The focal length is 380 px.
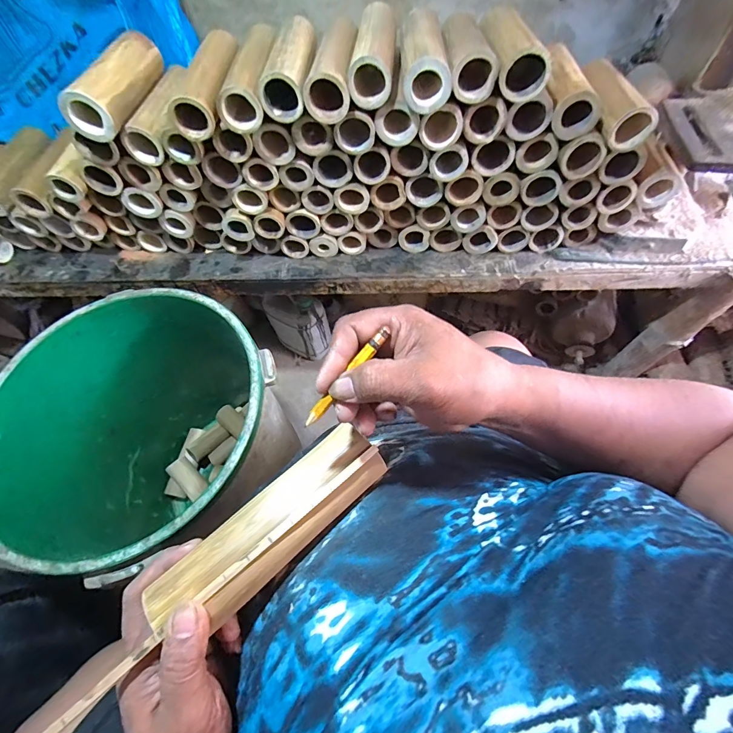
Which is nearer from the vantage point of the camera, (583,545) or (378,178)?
(583,545)

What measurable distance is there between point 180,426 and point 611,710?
1092 millimetres

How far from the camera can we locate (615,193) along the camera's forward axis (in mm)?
589

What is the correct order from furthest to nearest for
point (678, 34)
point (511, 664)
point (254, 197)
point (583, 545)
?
point (678, 34), point (254, 197), point (583, 545), point (511, 664)

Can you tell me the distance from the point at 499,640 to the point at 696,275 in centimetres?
74.7

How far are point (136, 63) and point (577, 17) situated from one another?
974 mm

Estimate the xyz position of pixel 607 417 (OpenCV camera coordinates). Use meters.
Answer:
(0.172, 0.036, 0.269)

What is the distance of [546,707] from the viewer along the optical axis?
163 millimetres

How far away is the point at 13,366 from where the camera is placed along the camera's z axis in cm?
64.0

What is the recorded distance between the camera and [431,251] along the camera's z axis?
0.703 m

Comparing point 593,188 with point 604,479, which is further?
point 593,188

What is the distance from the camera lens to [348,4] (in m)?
0.887

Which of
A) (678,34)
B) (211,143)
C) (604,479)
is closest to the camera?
(604,479)

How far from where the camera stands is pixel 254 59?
0.468 meters

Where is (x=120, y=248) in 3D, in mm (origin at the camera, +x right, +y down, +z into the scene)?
(-482, -231, 740)

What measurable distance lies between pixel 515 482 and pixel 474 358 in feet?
0.394

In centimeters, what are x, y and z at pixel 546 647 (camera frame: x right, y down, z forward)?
(8.7, 13.5, 18.1)

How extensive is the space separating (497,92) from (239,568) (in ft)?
1.823

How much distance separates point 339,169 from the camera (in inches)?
22.04

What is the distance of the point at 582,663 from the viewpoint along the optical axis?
6.68 inches

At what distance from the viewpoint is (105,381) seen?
0.810 m

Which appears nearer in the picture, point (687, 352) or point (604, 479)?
point (604, 479)

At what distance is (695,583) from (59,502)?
88.5 cm
